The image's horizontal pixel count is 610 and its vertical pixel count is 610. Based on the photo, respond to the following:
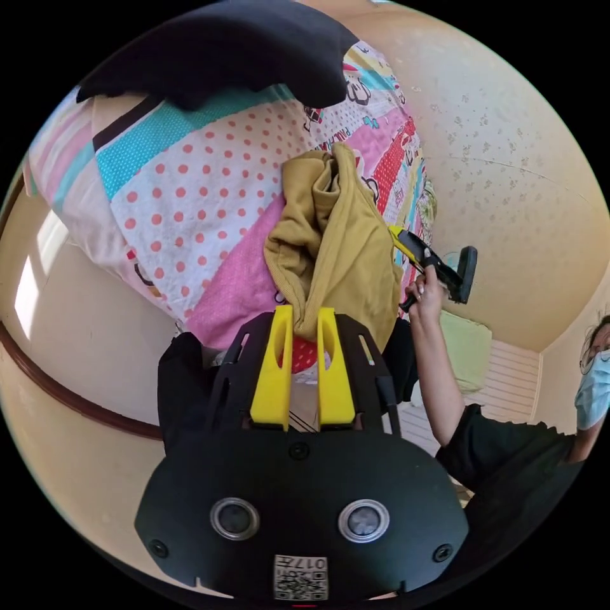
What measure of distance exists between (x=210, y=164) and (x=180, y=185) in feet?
0.112

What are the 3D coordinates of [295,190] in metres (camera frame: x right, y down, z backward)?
(-0.013, -0.126, -0.162)

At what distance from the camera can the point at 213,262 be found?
0.145 meters

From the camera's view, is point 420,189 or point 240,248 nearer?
point 240,248

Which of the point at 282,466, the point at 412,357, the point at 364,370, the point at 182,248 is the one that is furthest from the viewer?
the point at 412,357

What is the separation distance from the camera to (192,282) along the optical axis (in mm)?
137

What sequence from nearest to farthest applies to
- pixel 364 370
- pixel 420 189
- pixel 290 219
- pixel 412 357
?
pixel 364 370 → pixel 290 219 → pixel 412 357 → pixel 420 189

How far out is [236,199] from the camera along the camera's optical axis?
141mm

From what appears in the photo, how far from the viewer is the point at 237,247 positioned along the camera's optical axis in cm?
15.6

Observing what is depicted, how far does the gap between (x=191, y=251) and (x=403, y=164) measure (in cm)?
76.8

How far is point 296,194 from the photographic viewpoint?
162 millimetres

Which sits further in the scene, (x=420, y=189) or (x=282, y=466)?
(x=420, y=189)

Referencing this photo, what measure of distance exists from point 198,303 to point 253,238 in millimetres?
81

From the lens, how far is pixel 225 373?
0.246ft

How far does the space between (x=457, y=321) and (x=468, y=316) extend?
210 mm

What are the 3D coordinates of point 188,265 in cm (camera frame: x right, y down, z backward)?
(-10.2, -3.9, -12.9)

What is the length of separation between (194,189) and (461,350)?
2.540 m

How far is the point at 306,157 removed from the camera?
171 millimetres

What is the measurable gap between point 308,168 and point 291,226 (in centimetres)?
7.5

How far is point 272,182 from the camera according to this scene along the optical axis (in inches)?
6.44

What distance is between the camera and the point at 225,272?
0.155 m

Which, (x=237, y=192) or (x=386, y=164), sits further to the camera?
(x=386, y=164)

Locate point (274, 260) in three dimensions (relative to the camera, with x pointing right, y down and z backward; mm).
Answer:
(-35, -51, -174)
